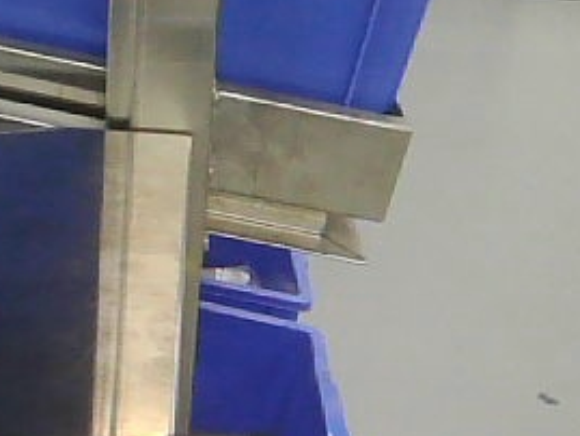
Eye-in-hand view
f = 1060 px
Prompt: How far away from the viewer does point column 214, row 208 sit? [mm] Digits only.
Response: 728

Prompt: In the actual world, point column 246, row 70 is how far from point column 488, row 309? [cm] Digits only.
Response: 133

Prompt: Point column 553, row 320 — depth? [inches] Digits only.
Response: 76

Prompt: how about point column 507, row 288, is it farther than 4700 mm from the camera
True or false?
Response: False.

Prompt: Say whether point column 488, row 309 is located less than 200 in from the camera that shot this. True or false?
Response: True.

